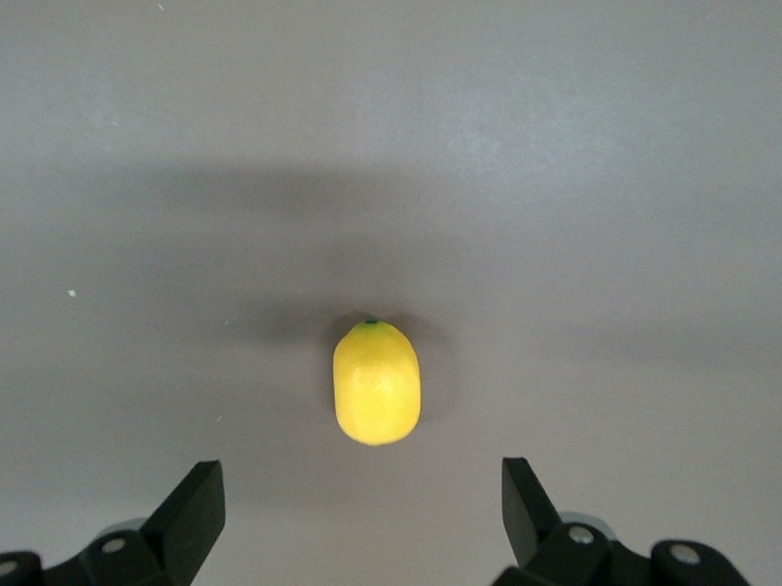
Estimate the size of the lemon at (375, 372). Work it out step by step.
True size ≈ 8.4 cm
Edges: (373, 320), (380, 444)
Size in the image = √((380 − 373)² + (444 − 320)²) = 124 px
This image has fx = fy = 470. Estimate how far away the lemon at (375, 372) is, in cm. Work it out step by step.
Depth = focal length × true size ÷ size in the image = 470 × 8.4 ÷ 124 = 31.8 cm
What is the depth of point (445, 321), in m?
0.345
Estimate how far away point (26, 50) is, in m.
0.307
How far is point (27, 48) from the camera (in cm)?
30.7
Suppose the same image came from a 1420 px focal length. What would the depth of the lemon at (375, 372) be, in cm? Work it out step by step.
Depth = focal length × true size ÷ size in the image = 1420 × 8.4 ÷ 124 = 96.2 cm
